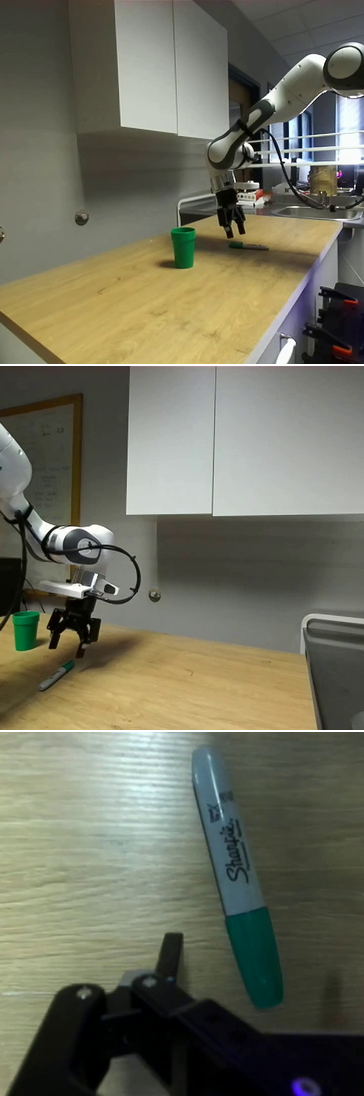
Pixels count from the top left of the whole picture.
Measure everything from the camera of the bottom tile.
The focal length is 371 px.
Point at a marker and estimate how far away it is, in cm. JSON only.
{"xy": [236, 864], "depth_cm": 18.5}
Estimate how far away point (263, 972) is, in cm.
19.1
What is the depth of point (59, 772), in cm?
19.1
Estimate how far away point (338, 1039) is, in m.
0.10
